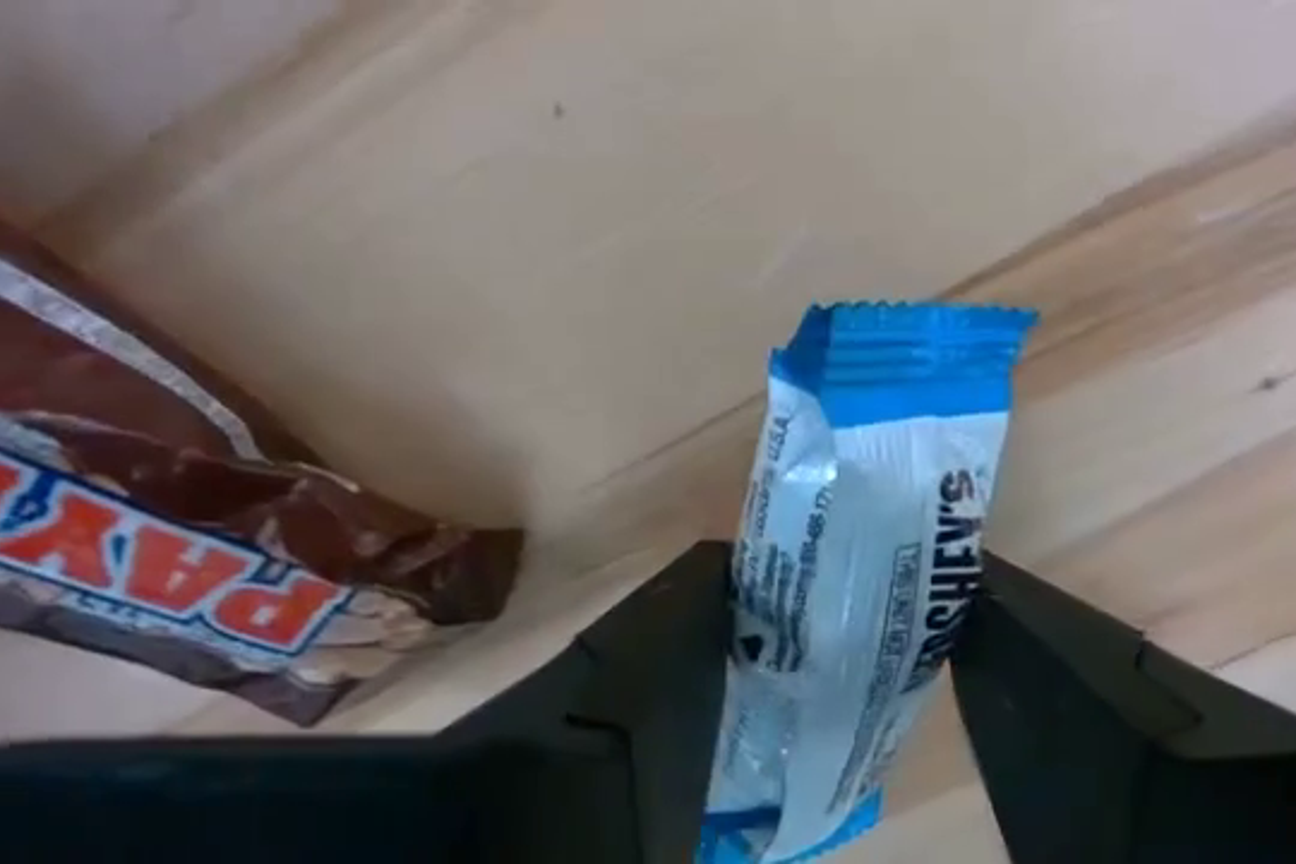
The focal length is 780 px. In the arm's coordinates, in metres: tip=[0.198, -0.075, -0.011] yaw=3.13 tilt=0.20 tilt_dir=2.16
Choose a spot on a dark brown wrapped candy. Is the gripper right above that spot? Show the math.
Dark brown wrapped candy: at (198, 565)
Going straight down, the gripper lands at: (837, 574)
Offset right in the image ≈ -0.069 m
Offset up in the image ≈ 0.021 m
Image right, in the arm's axes = (cos(yaw), sin(yaw)) = (cos(3.13), sin(3.13)) = (-1.000, 0.012)
Image up, in the arm's axes = (-sin(yaw), cos(yaw)) = (-0.012, -1.000)
Move = offset right * image right + offset up * image up = -0.069 * (-1.000, 0.012) + 0.021 * (-0.012, -1.000) = (0.069, -0.022) m
Goal = tip + move = (0.198, -0.075) + (0.069, -0.022) = (0.267, -0.097) m
Length of the move = sqrt(0.069^2 + (-0.022)^2) = 0.072 m
Lined up (within 0.02 m)? 0.072 >= 0.02, so no
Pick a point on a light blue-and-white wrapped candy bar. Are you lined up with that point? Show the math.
Light blue-and-white wrapped candy bar: at (860, 565)
Going straight down, the gripper lands at: (837, 574)
Offset right in the image ≈ -0.002 m
Offset up in the image ≈ 0.019 m
Image right, in the arm's axes = (cos(yaw), sin(yaw)) = (cos(3.13), sin(3.13)) = (-1.000, 0.012)
Image up, in the arm's axes = (-sin(yaw), cos(yaw)) = (-0.012, -1.000)
Move = offset right * image right + offset up * image up = -0.002 * (-1.000, 0.012) + 0.019 * (-0.012, -1.000) = (0.002, -0.019) m
Goal = tip + move = (0.198, -0.075) + (0.002, -0.019) = (0.200, -0.094) m
Length of the move = sqrt(0.002^2 + (-0.019)^2) = 0.019 m
Lined up (within 0.02 m)? 0.019 < 0.02, so yes
